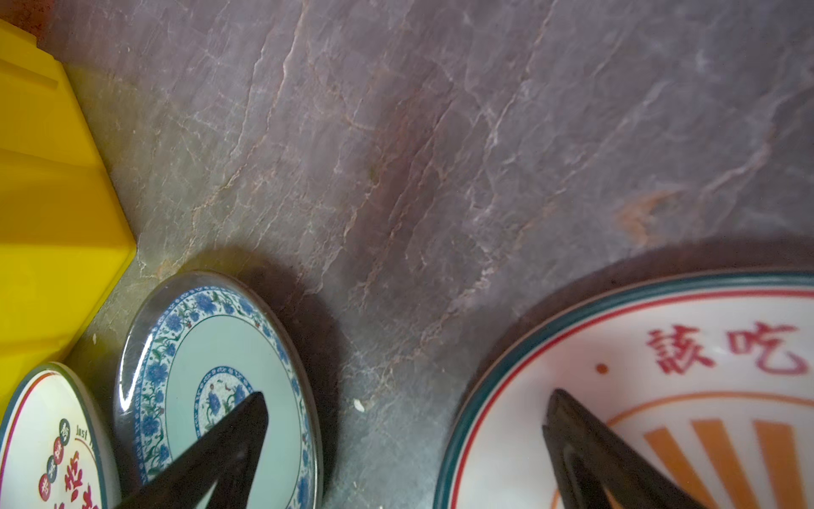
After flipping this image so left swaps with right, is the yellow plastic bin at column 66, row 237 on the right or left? Right.
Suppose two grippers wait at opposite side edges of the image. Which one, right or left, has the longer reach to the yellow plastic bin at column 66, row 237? Right.
